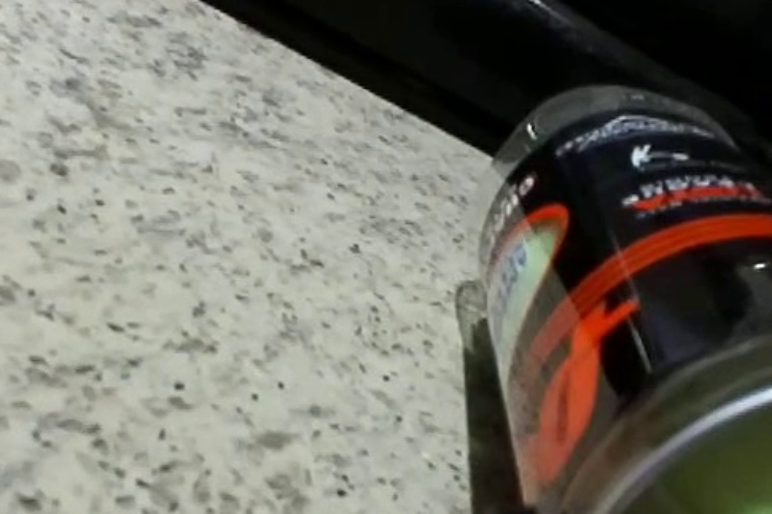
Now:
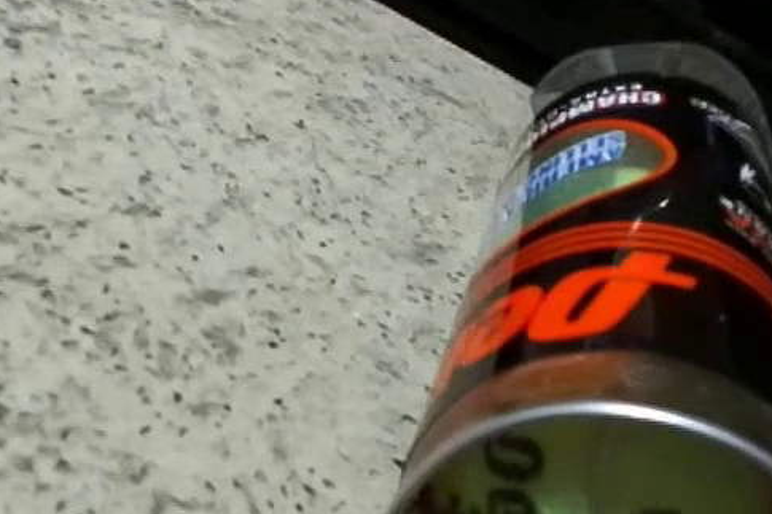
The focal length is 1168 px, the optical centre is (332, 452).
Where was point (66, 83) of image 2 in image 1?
[114, 210]
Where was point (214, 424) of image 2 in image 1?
out of view
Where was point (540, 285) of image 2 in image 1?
moved
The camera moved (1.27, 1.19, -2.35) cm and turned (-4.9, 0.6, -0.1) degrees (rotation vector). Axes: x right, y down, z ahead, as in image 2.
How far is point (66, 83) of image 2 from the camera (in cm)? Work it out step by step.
Match in image 1: (114, 210)
Lens distortion: small
Corrected for the turn = (114, 210) rotated by (4.9, -0.6, 0.1) degrees = (97, 103)
Shift in x = 97 - 66 = 31 px
Pixels from centre = 97 - 332 = -235 px
Depth = (focal length * move right - pixels from centre * move ahead) / shift = (1168 * 1.27 - (-235) * (-2.35)) / 31 = (1483.36 - 552.25) / 31 = 931.11 / 31 = 30.0 cm
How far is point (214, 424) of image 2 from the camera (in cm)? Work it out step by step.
Match in image 1: out of view, so can't triangulate
Depth: about 23.6 cm
